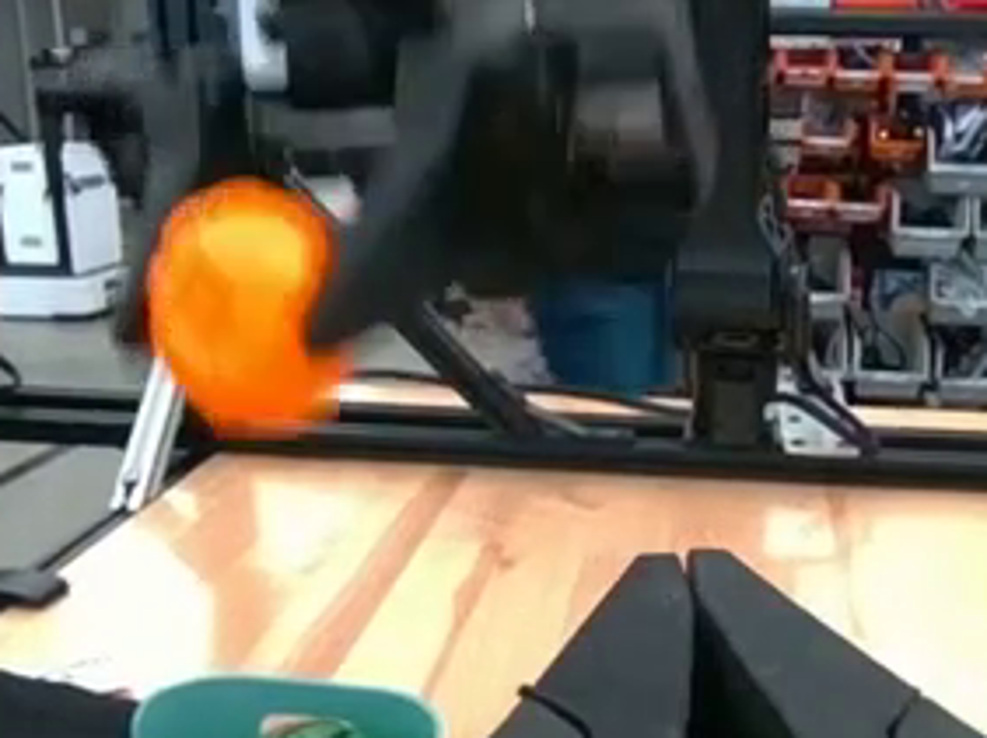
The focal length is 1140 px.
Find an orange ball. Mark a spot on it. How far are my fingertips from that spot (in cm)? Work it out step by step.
Where the fingertips would meet: pixel (676, 600), depth ≈ 10.9 cm
Orange ball: pixel (239, 260), depth ≈ 24.7 cm
Forward = object depth - fingertip depth = 24.7 - 10.9 = 13.8 cm
Right of the fingertips ≈ -8.2 cm
Down from the fingertips ≈ -5.0 cm
Distance = √(forward² + right² + down²) = √(13.8² + (-8.2)² + (-5.0)²) = 16.8 cm
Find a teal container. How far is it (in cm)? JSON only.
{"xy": [194, 732], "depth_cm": 37.5}
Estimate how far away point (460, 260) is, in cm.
27.4
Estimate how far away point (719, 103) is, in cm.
66.9
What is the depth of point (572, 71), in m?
0.27
